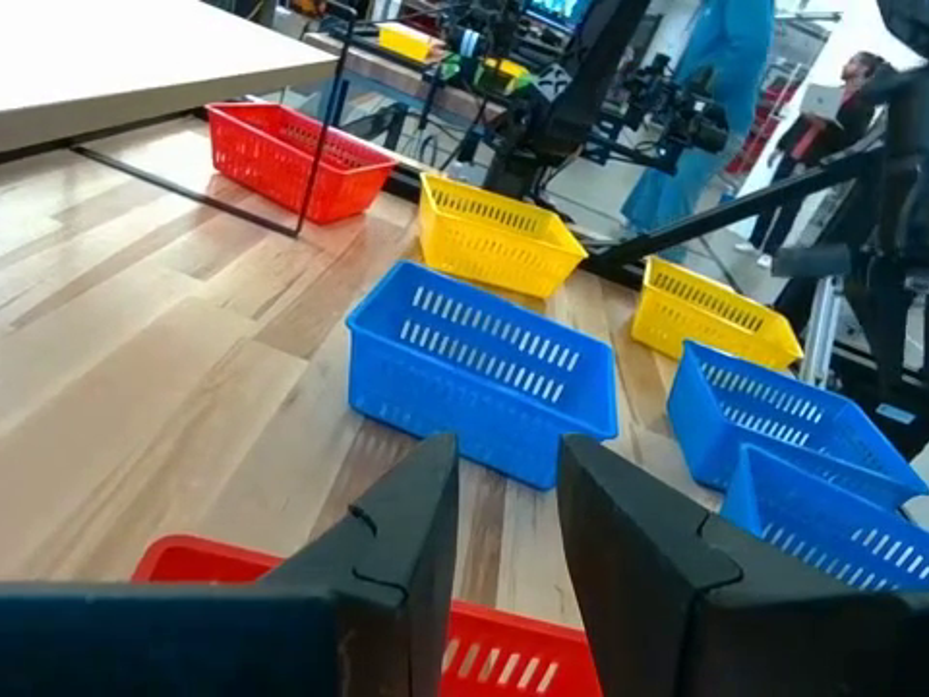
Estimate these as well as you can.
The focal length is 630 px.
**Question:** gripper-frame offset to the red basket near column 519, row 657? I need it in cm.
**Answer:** 0.9 right, 11.3 down, 6.7 forward

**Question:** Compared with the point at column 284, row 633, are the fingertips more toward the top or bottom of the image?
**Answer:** top

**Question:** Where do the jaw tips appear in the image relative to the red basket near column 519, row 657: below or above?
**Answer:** above

